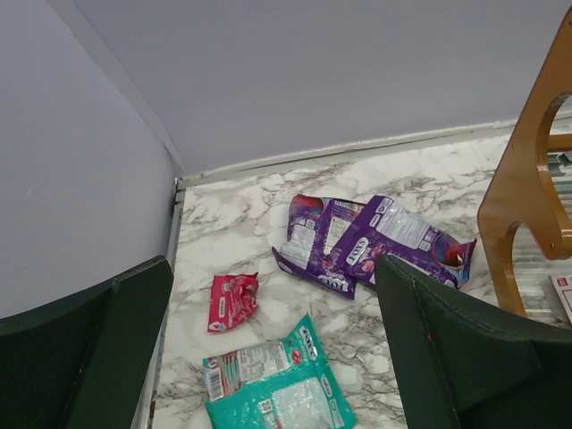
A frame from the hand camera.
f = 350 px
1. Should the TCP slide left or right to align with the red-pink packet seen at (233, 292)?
left
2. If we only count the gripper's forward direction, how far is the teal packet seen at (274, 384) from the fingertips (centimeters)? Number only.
2.9
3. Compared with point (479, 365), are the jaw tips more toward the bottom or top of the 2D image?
Top
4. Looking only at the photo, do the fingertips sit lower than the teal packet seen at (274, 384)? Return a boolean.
False
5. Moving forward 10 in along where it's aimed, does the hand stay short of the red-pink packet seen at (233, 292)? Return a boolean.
False
